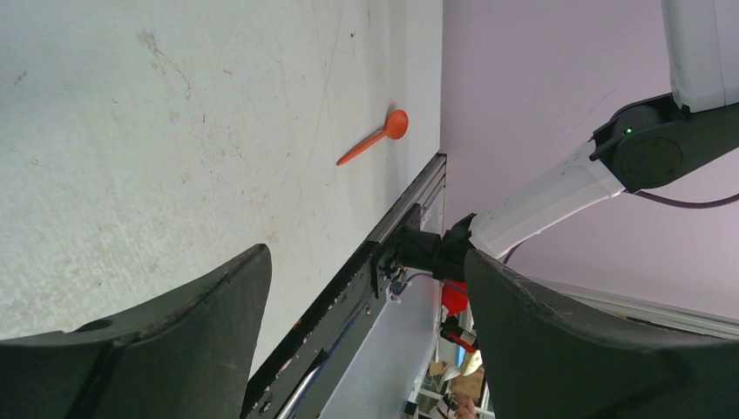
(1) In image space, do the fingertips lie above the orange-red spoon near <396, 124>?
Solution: No.
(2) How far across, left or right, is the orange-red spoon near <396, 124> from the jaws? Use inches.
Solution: Something like 1.4 in to the right.
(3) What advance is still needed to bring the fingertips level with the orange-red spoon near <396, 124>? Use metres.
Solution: Roughly 0.338 m ahead of the tips.
